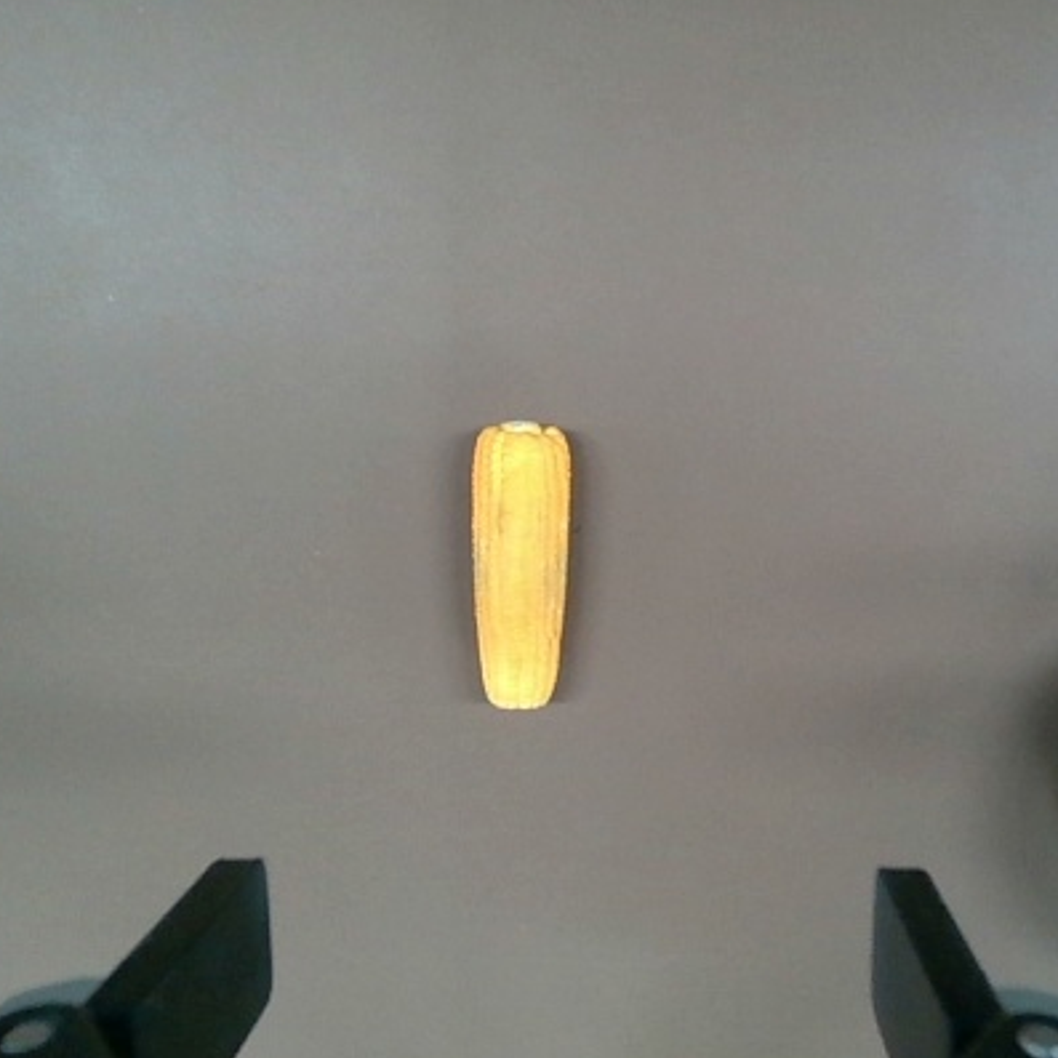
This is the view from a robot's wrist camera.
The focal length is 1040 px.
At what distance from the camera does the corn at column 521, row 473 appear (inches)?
Estimated at 20.7 inches.
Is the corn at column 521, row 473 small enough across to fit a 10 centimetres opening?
Yep.
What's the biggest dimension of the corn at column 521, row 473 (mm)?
My estimate is 154 millimetres.
